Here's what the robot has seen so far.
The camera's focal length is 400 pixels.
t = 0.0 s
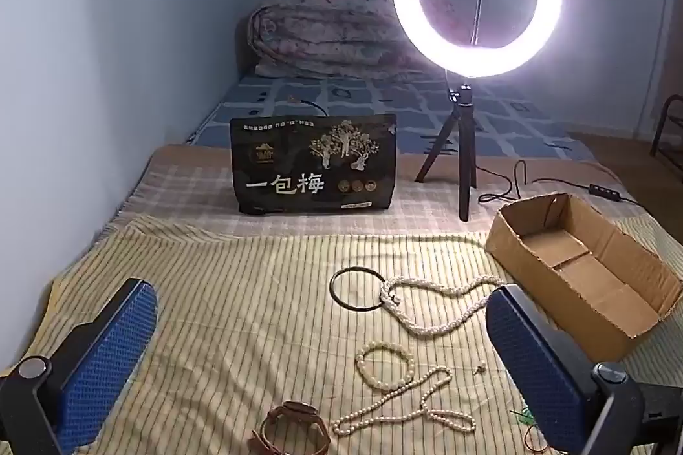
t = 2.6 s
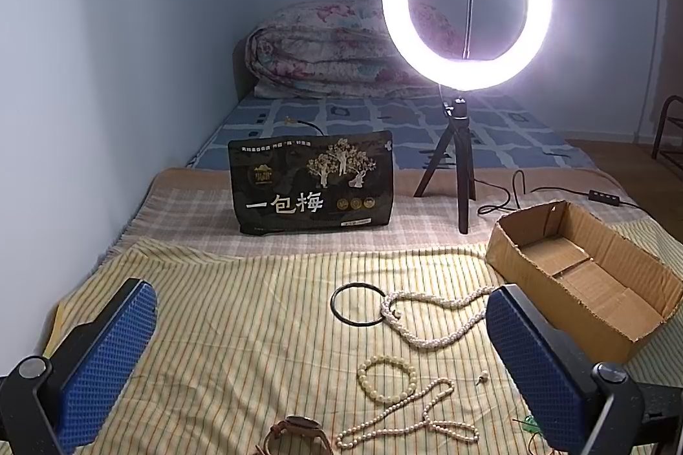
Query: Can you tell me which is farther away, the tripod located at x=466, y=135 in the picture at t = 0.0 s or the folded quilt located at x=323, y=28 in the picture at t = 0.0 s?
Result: The folded quilt
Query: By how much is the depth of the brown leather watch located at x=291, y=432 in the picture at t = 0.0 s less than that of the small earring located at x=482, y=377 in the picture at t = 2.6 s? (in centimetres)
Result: 5 cm
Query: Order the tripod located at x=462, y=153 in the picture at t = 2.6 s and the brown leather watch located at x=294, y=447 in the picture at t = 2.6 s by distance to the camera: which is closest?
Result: The brown leather watch
